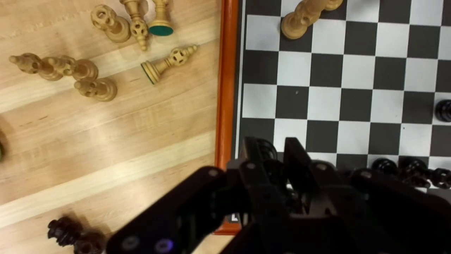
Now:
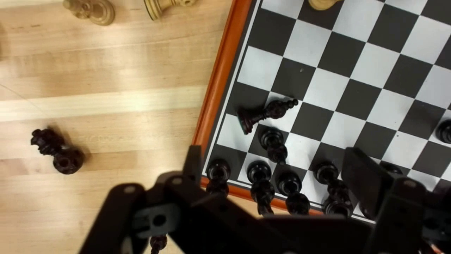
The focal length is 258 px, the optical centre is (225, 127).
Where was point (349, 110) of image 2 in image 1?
[351, 116]
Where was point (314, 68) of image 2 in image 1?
[307, 87]
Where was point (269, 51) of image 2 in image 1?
[263, 83]
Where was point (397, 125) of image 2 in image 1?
[399, 118]
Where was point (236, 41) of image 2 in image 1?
[231, 83]
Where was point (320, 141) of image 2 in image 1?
[336, 152]
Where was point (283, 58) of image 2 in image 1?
[277, 86]
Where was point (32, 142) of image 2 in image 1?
[50, 235]
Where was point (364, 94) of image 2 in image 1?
[358, 98]
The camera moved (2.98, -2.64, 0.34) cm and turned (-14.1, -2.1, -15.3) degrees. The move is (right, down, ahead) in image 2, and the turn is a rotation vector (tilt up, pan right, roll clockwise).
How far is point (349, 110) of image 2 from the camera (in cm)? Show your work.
In image 1: (351, 116)
Lens distortion: small
Without the rotation = (351, 116) rotated by (14.1, 2.1, 15.3) degrees = (373, 88)
Shift in x = 373 − 349 = 24 px
Pixels from centre = 373 − 225 = 148 px
Depth = (focal length × move right − pixels from centre × move ahead) ÷ shift = (258 × 2.98 − 148 × 0.34) ÷ 24 = (768.84 − 50.32) ÷ 24 = 718.52 ÷ 24 = 29.9 cm
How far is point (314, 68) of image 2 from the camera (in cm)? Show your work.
In image 1: (307, 87)
Lens distortion: small
Without the rotation = (307, 87) rotated by (14.1, 2.1, 15.3) degrees = (340, 45)
Shift in x = 340 − 314 = 26 px
Pixels from centre = 340 − 225 = 115 px
Depth = (focal length × move right − pixels from centre × move ahead) ÷ shift = (258 × 2.98 − 115 × 0.34) ÷ 26 = (768.84 − 39.1) ÷ 26 = 729.74 ÷ 26 = 28.1 cm
